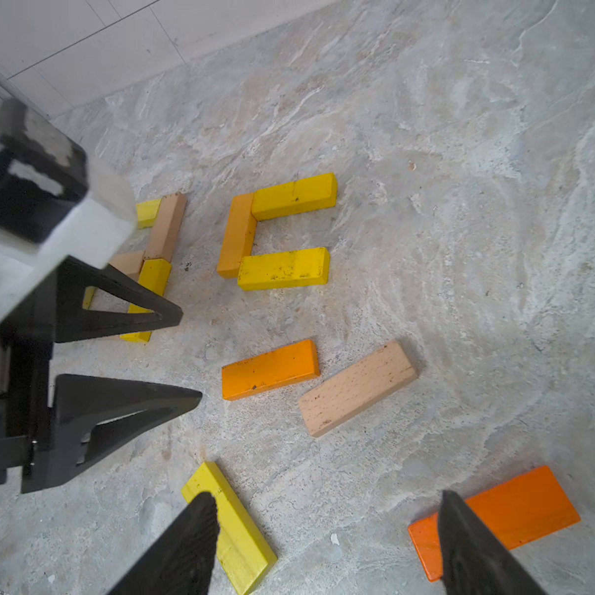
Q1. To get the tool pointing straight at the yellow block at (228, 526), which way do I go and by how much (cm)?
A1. 7.0 to the left / 15.2 down

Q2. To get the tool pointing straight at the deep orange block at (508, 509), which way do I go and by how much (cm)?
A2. 10.8 to the right / 9.3 down

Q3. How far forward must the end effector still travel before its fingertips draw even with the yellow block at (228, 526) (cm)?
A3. 9.3

